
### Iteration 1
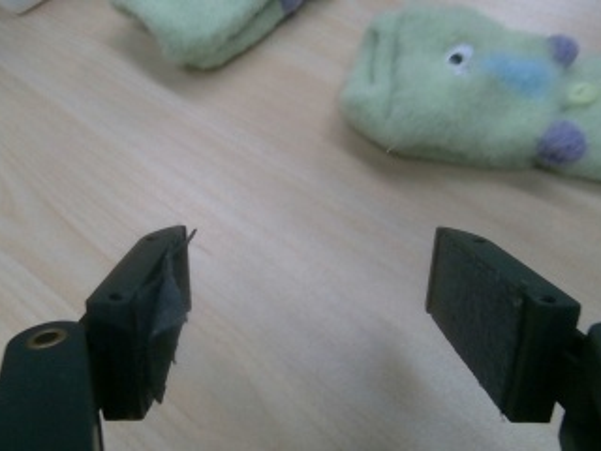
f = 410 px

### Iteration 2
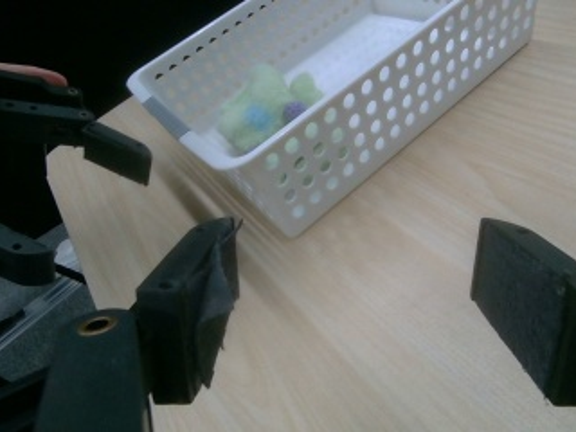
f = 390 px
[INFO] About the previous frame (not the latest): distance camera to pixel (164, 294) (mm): 78
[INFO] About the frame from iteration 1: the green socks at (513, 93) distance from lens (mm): 154
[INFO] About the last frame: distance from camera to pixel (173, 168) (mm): 388
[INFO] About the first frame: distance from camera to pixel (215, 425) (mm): 116
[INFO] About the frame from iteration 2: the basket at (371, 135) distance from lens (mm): 257
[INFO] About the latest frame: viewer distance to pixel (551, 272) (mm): 67
